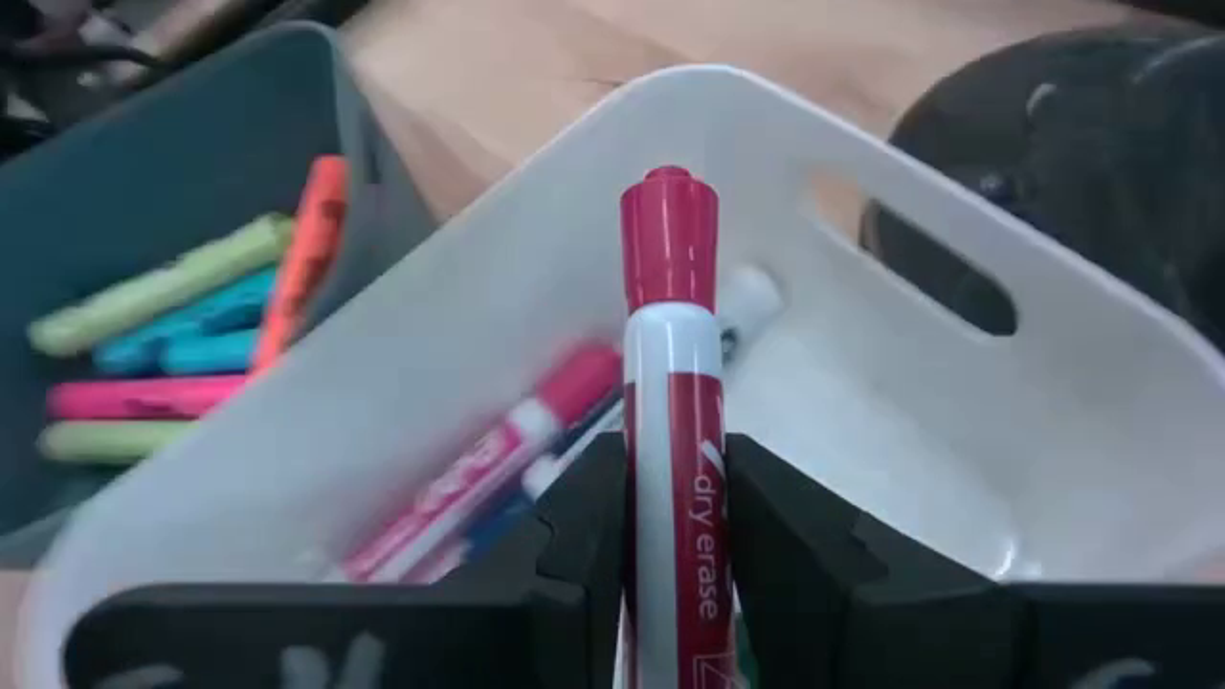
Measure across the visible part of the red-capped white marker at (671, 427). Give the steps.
Real size ≈ 1.5 cm
Endpoints: (625, 428), (723, 427)
Size in the image = √((723 - 625)² + (428 - 427)²) = 98 px
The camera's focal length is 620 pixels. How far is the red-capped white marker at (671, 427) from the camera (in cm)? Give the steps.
Depth = focal length × real size / size in the image = 620 × 1.5 / 98 = 9.5 cm
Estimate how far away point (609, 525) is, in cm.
7.4
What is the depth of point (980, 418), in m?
0.144
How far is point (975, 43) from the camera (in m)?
0.227
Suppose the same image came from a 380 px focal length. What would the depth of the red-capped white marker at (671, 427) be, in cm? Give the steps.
Depth = focal length × real size / size in the image = 380 × 1.5 / 98 = 5.8 cm
